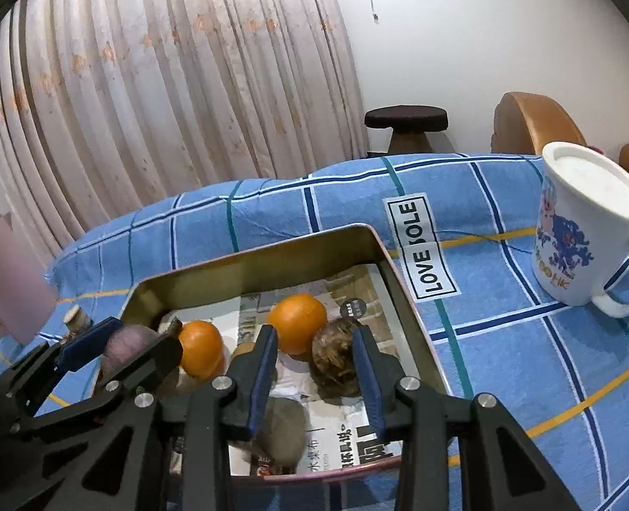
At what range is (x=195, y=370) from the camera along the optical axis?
144mm

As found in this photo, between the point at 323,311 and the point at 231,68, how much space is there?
140.8cm

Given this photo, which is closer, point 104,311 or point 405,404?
point 405,404

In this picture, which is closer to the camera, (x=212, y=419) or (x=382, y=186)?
(x=212, y=419)

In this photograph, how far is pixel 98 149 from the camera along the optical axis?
702mm

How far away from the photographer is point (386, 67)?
176.8 cm

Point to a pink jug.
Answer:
(0, 278)

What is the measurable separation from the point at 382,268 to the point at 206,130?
4.070 feet

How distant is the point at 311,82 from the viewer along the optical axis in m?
1.574

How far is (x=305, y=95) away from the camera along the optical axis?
1591 mm

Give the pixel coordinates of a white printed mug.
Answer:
(586,230)

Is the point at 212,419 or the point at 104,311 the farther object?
the point at 104,311

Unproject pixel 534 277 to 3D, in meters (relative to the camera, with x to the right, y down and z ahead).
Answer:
(0.179, 0.016, 0.160)

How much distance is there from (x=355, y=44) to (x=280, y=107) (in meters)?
1.129

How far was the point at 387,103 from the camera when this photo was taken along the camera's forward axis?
199.3 centimetres

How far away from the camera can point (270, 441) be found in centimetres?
11.5

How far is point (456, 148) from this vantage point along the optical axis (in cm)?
193.4

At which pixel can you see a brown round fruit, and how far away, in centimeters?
[336,358], 12.7 centimeters

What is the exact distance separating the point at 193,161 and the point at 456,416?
1.291m

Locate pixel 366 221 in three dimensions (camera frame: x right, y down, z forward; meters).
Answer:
(0.041, -0.028, 0.208)
